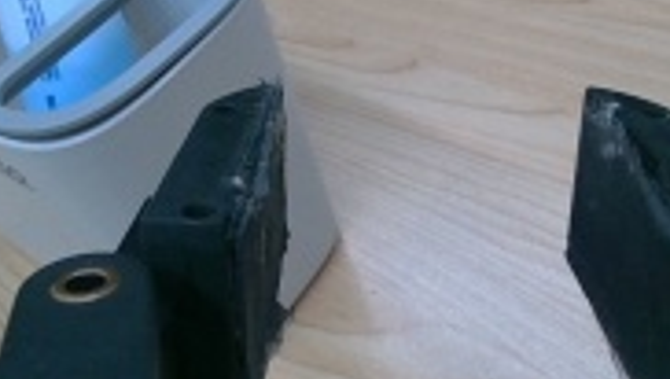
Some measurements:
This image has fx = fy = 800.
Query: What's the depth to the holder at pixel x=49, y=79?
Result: 7.9 inches.
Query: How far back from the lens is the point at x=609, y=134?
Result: 3.6 inches.
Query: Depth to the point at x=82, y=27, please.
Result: 7.7 inches.
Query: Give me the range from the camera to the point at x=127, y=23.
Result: 8.5 inches.
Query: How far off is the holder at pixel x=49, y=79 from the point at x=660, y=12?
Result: 9.1 inches.
